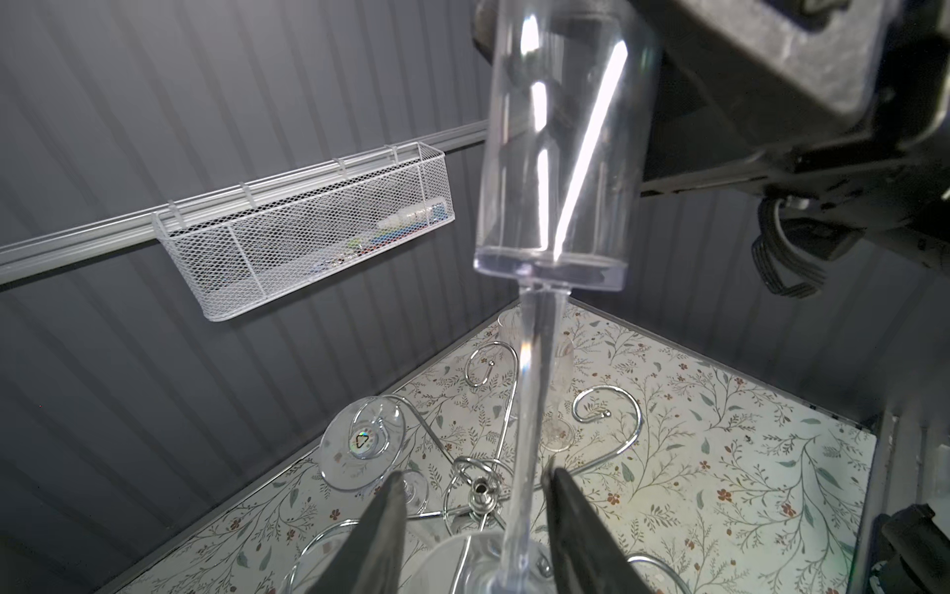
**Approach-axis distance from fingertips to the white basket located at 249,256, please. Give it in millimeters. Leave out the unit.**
330

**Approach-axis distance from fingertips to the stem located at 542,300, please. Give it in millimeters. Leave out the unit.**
13

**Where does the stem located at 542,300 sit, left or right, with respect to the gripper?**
right

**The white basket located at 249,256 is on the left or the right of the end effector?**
left

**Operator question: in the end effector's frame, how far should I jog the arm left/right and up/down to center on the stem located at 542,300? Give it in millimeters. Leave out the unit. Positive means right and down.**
18, -50

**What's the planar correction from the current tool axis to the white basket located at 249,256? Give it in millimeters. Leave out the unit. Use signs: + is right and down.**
-275, 54

